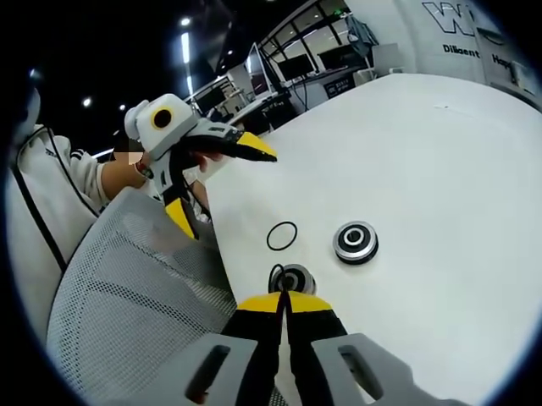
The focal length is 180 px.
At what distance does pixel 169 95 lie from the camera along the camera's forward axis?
151 millimetres

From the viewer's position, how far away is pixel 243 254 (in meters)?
0.235

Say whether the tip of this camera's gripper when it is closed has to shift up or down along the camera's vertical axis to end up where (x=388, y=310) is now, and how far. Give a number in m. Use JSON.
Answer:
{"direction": "down", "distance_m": 0.020}

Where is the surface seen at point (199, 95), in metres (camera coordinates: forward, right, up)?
(4.241, -2.380, 3.419)

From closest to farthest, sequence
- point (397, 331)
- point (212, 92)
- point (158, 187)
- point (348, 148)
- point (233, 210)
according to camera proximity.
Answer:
point (397, 331), point (158, 187), point (348, 148), point (233, 210), point (212, 92)

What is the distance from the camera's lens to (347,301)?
0.131 metres

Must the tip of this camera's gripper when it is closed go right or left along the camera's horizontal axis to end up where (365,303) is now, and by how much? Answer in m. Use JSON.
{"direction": "right", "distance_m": 0.068}

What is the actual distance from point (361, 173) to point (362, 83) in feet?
7.258

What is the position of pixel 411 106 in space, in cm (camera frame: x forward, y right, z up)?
(30.5, 33.3, 25.6)

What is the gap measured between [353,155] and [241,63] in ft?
18.886

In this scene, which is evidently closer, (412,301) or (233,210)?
(412,301)

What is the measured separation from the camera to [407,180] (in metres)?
0.182

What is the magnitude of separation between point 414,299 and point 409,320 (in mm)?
19

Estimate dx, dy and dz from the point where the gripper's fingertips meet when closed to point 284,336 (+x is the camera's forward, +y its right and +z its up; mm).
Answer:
(7, 1, -53)

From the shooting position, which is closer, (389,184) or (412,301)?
(412,301)

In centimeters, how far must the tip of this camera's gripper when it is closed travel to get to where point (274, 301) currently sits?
3.8

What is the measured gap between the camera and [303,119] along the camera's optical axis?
551 millimetres

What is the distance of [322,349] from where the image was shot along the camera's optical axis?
0.152 ft

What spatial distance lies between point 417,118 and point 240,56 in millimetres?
5588

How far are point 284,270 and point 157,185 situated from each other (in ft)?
0.571

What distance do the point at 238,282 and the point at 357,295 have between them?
13.9 cm

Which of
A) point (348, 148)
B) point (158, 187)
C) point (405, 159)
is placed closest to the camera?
point (158, 187)

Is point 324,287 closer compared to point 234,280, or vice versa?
point 324,287

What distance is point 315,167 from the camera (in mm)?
302

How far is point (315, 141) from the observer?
37.7cm

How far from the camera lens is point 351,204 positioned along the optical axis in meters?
0.207

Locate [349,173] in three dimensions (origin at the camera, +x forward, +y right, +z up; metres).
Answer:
(0.246, 0.103, 0.051)
